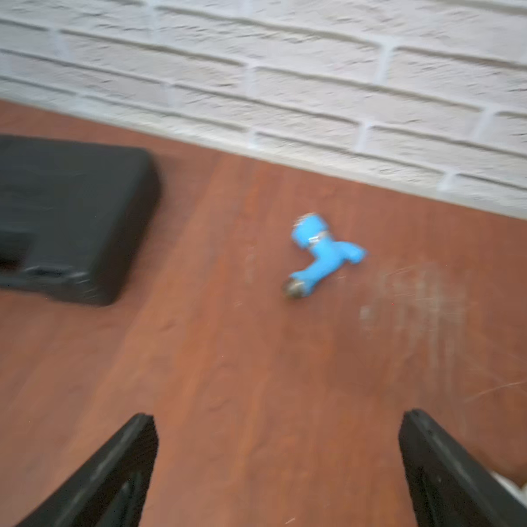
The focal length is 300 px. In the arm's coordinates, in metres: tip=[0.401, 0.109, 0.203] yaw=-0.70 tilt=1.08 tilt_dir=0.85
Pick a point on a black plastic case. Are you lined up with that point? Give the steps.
Black plastic case: pixel (31, 216)
Spot straight below the gripper: (274, 466)
Gap right in the image ≈ -0.254 m
Gap up in the image ≈ 0.191 m
Image right, in the arm's axes = (cos(yaw), sin(yaw)) = (cos(-0.70), sin(-0.70)) = (0.765, -0.644)
Image up, in the arm's axes = (-sin(yaw), cos(yaw)) = (0.644, 0.765)
Move = gap right × image right + gap up × image up = -0.254 × (0.765, -0.644) + 0.191 × (0.644, 0.765) = (-0.071, 0.310) m
Target = tip + move = (0.401, 0.109) + (-0.071, 0.310) = (0.330, 0.419) m
Distance to move = √((-0.071)² + 0.310²) = 0.318 m
Lined up (within 0.02 m)? 0.318 ≥ 0.02, so no
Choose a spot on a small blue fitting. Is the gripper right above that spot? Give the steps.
Small blue fitting: pixel (311, 234)
Spot straight below the gripper: (274, 466)
Gap right in the image ≈ 0.037 m
Gap up in the image ≈ 0.222 m
Image right, in the arm's axes = (cos(yaw), sin(yaw)) = (cos(-0.70), sin(-0.70)) = (0.765, -0.644)
Image up, in the arm's axes = (-sin(yaw), cos(yaw)) = (0.644, 0.765)
Move = gap right × image right + gap up × image up = 0.037 × (0.765, -0.644) + 0.222 × (0.644, 0.765) = (0.171, 0.146) m
Target = tip + move = (0.401, 0.109) + (0.171, 0.146) = (0.572, 0.255) m
Distance to move = √(0.171² + 0.146²) = 0.225 m
Lined up (within 0.02 m)? 0.225 ≥ 0.02, so no
